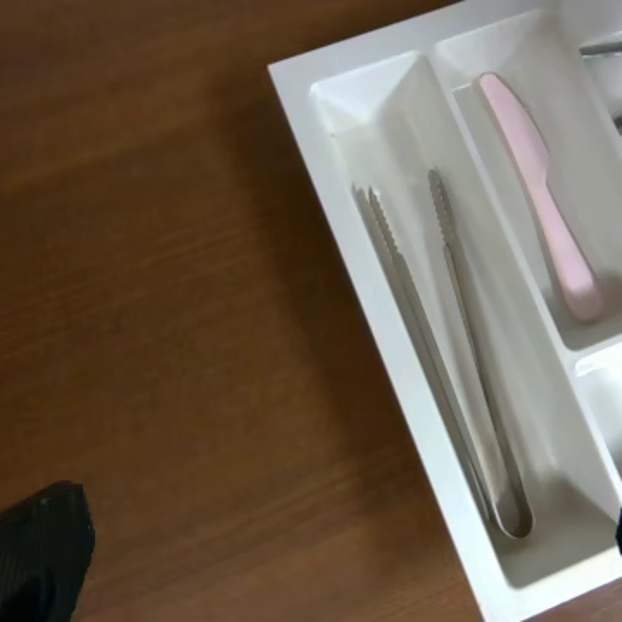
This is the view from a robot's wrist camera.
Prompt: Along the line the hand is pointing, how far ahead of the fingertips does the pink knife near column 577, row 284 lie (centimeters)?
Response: Approx. 25.9 cm.

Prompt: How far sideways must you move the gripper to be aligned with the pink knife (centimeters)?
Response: 14.0 cm right.

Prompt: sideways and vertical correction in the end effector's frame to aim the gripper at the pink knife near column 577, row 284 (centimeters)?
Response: 14.0 cm right, 6.9 cm down.

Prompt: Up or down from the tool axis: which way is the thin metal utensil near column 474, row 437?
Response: Down.

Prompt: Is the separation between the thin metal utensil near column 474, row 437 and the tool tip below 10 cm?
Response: No.

